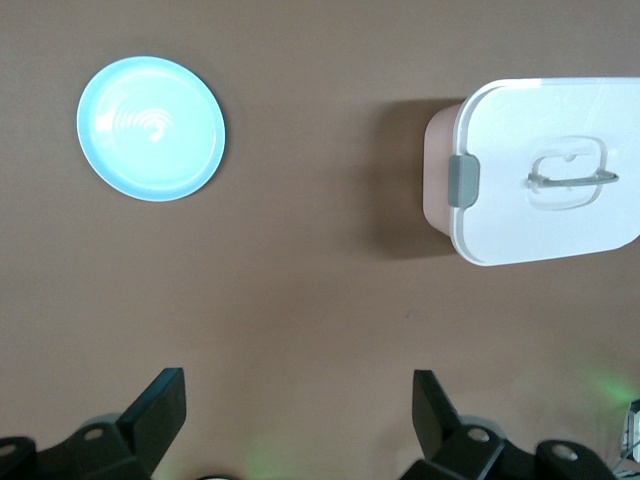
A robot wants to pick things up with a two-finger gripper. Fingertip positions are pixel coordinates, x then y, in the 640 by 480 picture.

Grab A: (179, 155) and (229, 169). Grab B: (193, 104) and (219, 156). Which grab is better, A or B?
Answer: A

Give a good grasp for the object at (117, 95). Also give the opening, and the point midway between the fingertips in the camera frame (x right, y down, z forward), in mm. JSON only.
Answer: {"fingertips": [[156, 111], [160, 53]], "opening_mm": 74, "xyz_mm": [-220, -216, 514]}

